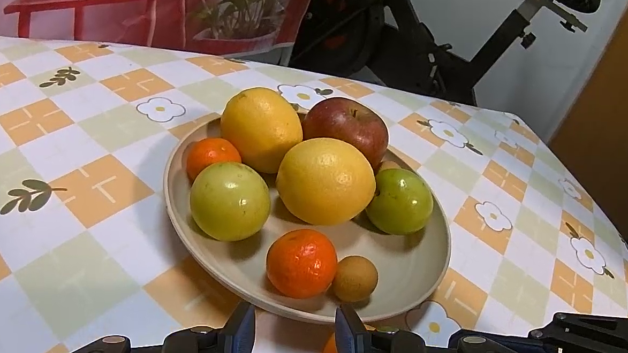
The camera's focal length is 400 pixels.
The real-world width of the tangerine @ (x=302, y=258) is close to 4 centimeters.
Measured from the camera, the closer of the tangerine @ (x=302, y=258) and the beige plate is the tangerine.
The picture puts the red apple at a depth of 28 centimeters.
